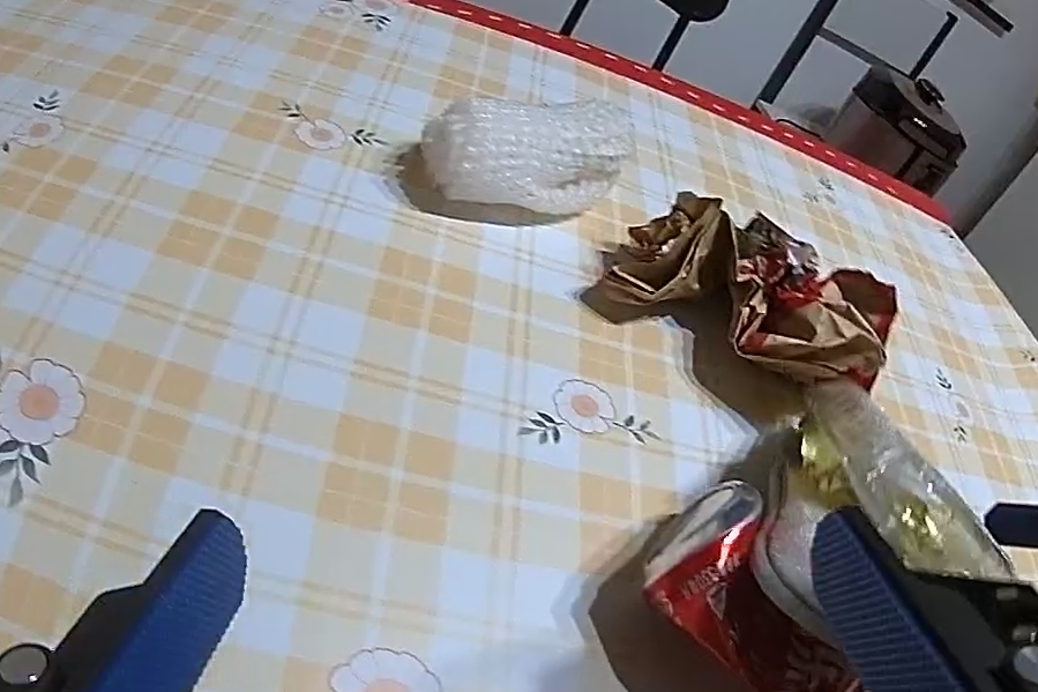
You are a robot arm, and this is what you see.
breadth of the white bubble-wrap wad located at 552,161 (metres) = 0.059
